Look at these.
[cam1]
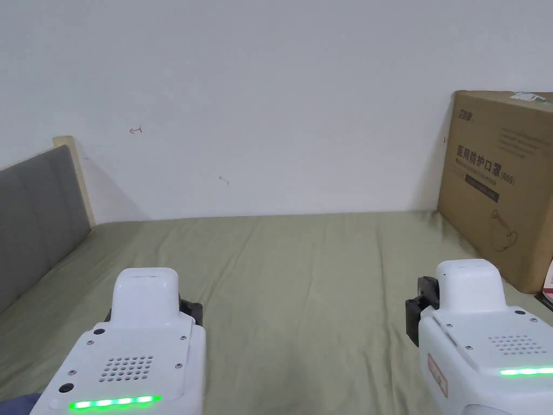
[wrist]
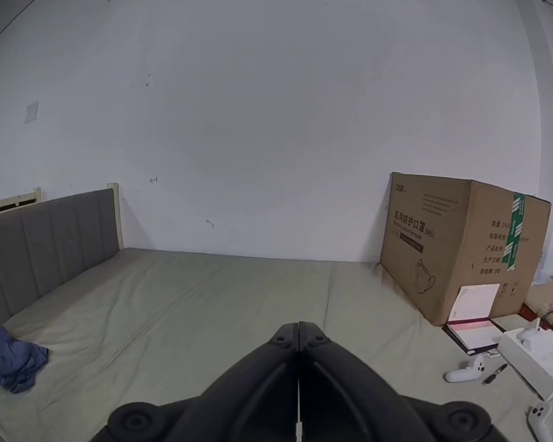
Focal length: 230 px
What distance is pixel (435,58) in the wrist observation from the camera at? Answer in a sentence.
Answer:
The camera is separated from pixel (435,58) in the wrist observation by 91.5 centimeters.
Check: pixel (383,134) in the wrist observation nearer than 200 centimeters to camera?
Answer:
yep
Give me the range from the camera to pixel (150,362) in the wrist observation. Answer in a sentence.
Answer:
Pixel (150,362) in the wrist observation lies at roughly 45.4 centimeters from the camera.
